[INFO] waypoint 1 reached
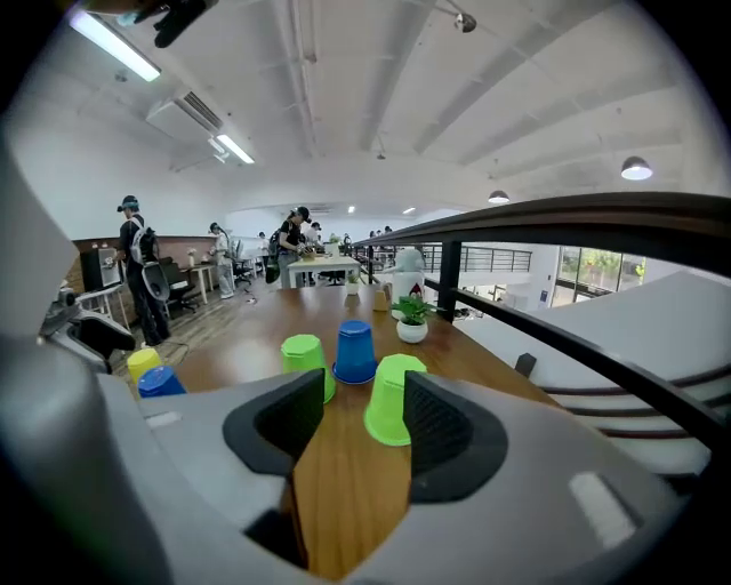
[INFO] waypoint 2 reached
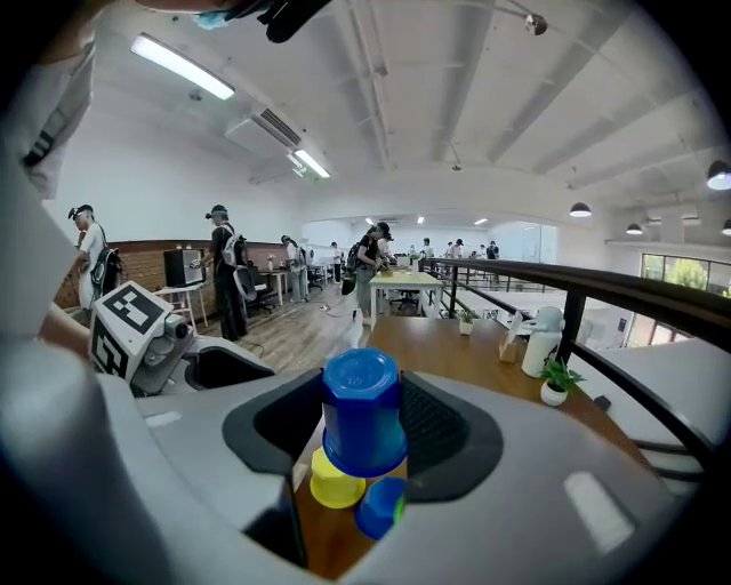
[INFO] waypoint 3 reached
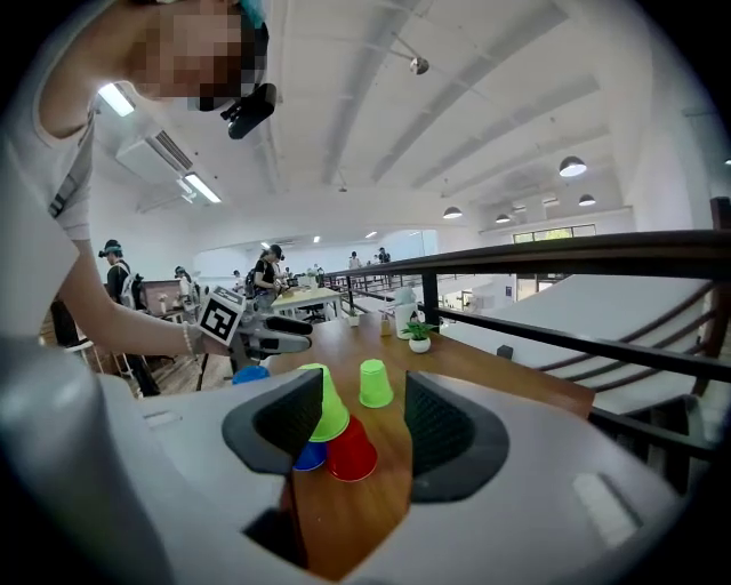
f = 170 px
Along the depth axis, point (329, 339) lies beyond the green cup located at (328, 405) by 515mm.
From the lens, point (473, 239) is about 5345mm away.
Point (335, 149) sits 2983mm from the camera.
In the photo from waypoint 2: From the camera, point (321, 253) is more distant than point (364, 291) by 2638mm.
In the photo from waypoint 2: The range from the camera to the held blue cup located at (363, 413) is 93mm.
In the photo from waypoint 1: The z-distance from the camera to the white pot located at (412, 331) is 321mm.
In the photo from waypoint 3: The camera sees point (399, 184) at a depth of 4575mm.
